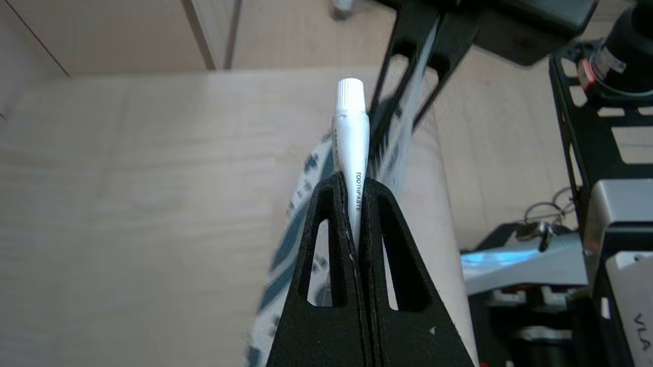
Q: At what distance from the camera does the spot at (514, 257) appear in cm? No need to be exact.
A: 78
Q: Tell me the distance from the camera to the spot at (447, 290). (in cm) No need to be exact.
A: 25
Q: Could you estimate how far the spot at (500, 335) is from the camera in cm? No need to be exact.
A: 76
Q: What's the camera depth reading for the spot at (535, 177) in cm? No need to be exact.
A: 110
